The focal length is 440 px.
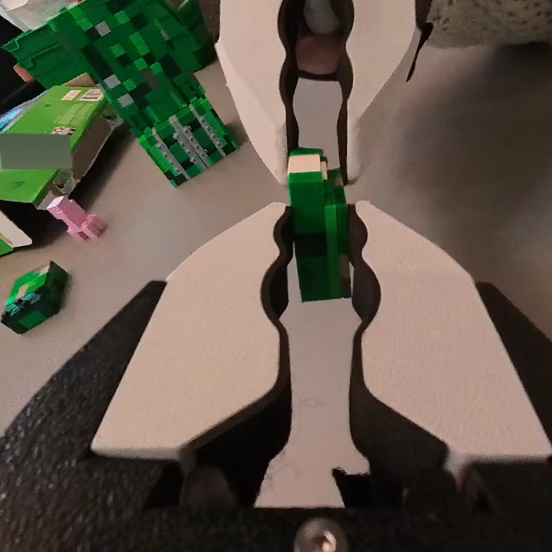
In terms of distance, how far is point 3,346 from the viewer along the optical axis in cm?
34.0

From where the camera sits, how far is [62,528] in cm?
6.0

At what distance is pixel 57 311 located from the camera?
0.336 metres

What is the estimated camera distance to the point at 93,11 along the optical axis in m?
0.306

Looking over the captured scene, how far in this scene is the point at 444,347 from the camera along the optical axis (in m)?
0.078

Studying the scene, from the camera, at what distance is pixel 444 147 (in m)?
0.251

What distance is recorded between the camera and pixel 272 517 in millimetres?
55
